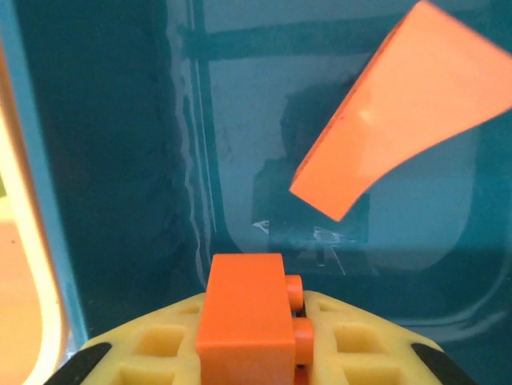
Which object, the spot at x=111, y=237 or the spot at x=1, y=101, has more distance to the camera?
Farther: the spot at x=111, y=237

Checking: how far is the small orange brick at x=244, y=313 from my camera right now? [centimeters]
The small orange brick at x=244, y=313 sits about 6.6 cm away.

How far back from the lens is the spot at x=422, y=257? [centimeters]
Around 12.9 cm.

